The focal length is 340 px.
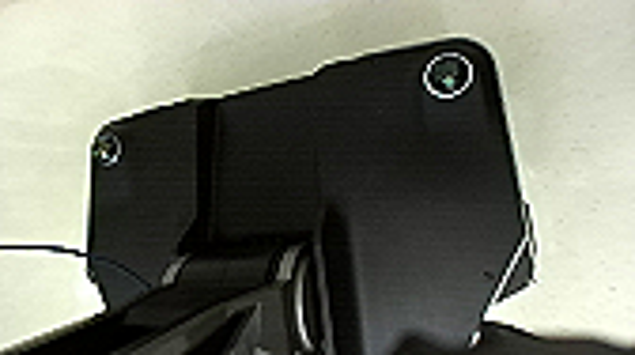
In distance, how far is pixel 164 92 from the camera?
0.895 m

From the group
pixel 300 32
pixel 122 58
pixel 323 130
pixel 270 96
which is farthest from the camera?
pixel 122 58

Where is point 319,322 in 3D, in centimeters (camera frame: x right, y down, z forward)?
(0.3, 16.1, 37.3)

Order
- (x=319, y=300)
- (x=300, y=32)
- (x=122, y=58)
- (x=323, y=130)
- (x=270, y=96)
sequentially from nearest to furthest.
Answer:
(x=319, y=300), (x=323, y=130), (x=270, y=96), (x=300, y=32), (x=122, y=58)

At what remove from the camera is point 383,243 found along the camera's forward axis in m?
0.405

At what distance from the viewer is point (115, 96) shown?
3.105 feet

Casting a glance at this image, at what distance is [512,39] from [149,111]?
0.664 m

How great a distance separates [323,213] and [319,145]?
0.089 meters

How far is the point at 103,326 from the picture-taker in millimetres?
252

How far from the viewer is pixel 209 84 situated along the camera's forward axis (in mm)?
854

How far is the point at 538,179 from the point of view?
61.3 centimetres

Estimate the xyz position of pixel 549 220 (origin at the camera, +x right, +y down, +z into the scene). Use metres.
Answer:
(0.414, 0.079, 0.606)

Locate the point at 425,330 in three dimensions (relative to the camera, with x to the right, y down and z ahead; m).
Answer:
(0.120, 0.172, 0.379)

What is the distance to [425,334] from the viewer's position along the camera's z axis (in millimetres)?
373

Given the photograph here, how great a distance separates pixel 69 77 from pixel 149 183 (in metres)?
0.717

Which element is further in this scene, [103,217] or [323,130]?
[103,217]

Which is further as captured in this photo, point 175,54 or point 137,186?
point 175,54

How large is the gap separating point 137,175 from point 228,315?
1.218 feet

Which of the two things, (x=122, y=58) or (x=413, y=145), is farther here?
(x=122, y=58)

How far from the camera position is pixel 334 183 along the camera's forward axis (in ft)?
1.413

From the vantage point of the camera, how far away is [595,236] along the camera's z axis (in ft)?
1.923

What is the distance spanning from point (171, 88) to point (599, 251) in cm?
98.2

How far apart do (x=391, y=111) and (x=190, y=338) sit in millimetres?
326
